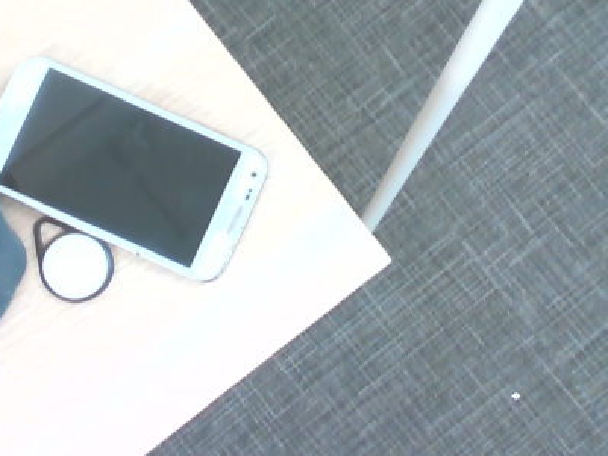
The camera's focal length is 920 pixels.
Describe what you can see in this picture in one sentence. A white smartphone and a round white tag with a dark rim lie on a pale tabletop, with a dark grey patterned floor below.
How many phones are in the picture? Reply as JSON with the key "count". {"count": 1}
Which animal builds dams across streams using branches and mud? Beavers build dams across streams using branches and mud.
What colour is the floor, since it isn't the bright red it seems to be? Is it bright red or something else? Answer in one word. Grey
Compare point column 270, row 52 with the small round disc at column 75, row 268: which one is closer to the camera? The small round disc at column 75, row 268 is the nearer one.
